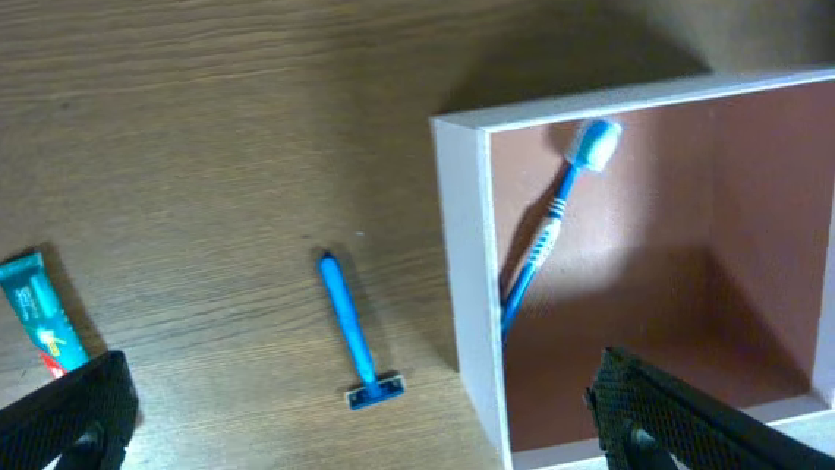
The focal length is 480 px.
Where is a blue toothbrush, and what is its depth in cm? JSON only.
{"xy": [592, 148], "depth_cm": 29.7}
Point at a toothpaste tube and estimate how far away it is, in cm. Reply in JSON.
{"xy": [19, 273], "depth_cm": 28.7}
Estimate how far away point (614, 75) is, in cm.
30.4
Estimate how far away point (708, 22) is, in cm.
30.3
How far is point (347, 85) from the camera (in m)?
0.288
